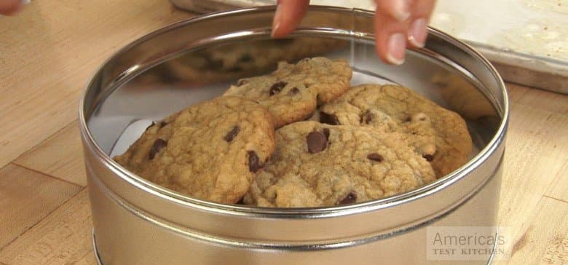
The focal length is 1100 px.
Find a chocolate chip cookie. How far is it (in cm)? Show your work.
Location: (336, 167)
Edges: (255, 178), (425, 160)
Size in pixels = √((425 - 255)² + (178 - 160)²) = 171 px
Actual size ≈ 8.6 cm
Depth = focal length × actual size / size in pixels = 1100 × 8.6 / 171 = 55.3 cm
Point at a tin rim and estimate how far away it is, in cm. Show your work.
Location: (300, 212)
Edges: (87, 143), (504, 137)
Size in pixels = √((504 - 87)² + (143 - 137)²) = 417 px
Actual size ≈ 18.6 cm
Depth = focal length × actual size / size in pixels = 1100 × 18.6 / 417 = 49.1 cm
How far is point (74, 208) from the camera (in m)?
0.64
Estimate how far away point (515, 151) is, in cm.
67.4
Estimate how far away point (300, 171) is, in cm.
55.1
